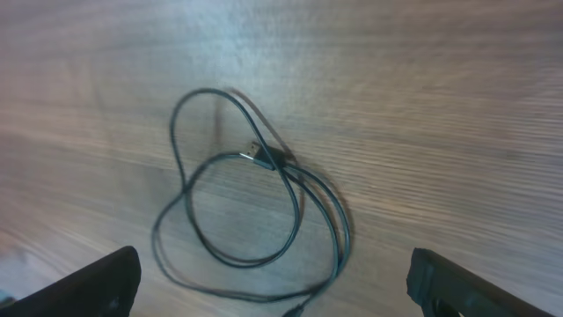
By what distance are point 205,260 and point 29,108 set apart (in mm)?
304

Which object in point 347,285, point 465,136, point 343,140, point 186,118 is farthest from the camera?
point 186,118

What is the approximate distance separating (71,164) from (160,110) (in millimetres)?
187

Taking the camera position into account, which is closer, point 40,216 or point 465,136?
point 465,136

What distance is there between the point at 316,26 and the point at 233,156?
0.115m

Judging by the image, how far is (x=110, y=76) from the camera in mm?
274

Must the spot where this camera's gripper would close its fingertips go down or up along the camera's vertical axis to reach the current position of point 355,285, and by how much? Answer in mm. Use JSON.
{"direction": "down", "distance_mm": 63}

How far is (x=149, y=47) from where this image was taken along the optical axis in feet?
0.788

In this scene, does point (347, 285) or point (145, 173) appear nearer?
point (347, 285)

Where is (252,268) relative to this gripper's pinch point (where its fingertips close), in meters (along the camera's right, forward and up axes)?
(-0.023, 0.167, -0.066)

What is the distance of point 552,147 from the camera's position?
0.141 metres

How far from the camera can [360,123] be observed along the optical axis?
181 millimetres

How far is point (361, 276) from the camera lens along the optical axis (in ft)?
0.696

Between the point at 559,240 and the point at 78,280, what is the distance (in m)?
0.215

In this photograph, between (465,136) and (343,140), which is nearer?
(465,136)

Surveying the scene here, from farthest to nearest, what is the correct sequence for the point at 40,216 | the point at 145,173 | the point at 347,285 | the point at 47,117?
the point at 40,216 → the point at 47,117 → the point at 145,173 → the point at 347,285

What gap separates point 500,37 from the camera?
13.8 cm

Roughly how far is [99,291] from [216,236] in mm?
202

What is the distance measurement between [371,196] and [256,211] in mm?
96

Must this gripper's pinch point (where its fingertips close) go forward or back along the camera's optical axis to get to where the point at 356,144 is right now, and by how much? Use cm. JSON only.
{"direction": "forward", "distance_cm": 9.1}

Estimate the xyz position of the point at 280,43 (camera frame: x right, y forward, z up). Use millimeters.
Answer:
(1, 189, 76)

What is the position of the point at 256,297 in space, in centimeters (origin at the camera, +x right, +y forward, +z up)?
(-2.1, 27.1, -13.3)

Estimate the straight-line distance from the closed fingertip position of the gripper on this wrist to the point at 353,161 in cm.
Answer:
11.2

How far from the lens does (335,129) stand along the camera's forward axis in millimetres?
189

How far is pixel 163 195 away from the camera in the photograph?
0.289 meters

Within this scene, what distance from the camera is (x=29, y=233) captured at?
0.482 metres

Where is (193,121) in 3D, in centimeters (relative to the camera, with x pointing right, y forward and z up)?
(-7.3, 24.2, 3.1)
